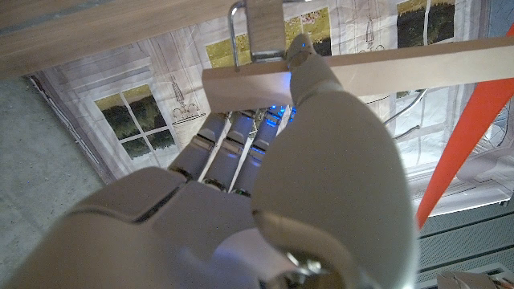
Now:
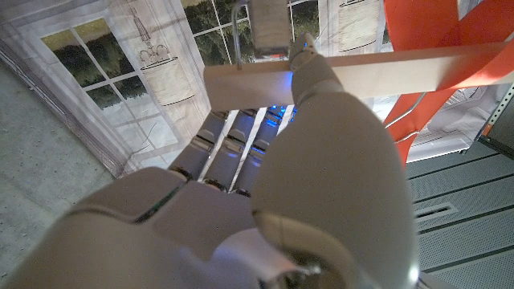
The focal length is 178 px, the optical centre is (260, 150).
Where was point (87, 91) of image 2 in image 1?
[123, 143]
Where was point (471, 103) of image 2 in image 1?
[501, 152]
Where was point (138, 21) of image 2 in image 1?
[176, 85]
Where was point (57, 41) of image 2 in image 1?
[107, 103]
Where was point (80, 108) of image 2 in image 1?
[113, 158]
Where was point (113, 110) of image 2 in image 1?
[142, 159]
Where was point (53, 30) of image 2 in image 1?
[105, 95]
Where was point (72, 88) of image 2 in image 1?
[110, 141]
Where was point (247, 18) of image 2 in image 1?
hidden
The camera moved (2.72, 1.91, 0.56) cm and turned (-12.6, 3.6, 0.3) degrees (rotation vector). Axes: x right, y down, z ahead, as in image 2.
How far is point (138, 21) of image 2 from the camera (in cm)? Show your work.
Same point in image 1: (176, 85)
Lens distortion: small, but non-square pixels can throw off triangulation
Depth by eye ≈ 44.5 cm
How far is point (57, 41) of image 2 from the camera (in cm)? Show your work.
Same point in image 1: (107, 103)
Lens distortion: small, but non-square pixels can throw off triangulation
Depth by eye ≈ 44.8 cm
